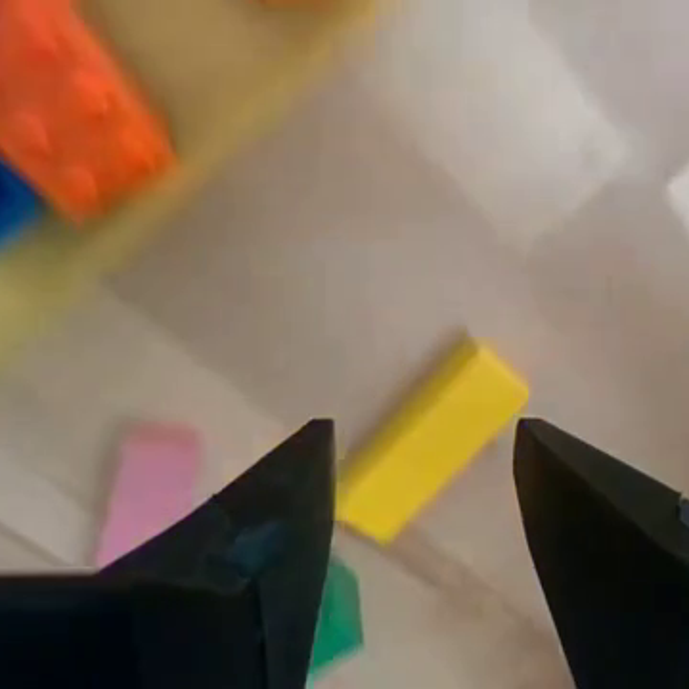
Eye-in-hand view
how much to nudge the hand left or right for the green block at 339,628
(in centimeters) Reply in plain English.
Lining my fingers up with the green block at 339,628 takes a sideways move of 2.4 cm left.
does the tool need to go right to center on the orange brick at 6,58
no
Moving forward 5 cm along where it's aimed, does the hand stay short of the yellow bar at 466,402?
yes
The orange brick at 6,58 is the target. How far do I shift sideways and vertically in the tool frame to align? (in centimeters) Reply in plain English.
In the gripper frame, pointing the fingers straight at the orange brick at 6,58 calls for a shift of 9.4 cm left and 6.8 cm up.
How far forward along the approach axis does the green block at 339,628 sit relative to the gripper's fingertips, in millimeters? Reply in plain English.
The gripper's remaining advance to be level with the green block at 339,628 is 72 mm.
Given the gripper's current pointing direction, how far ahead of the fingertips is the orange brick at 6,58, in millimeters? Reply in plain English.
The axial distance from the jaws to the orange brick at 6,58 is 55 mm.
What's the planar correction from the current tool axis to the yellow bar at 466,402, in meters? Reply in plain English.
The alignment correction needed for the yellow bar at 466,402 in the end effector's frame is 0.017 m right and 0.032 m down.
